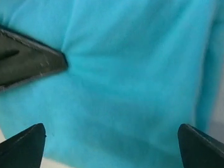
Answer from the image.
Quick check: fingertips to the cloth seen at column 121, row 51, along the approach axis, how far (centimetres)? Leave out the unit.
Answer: 5.8
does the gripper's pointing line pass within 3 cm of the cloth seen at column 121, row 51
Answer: yes
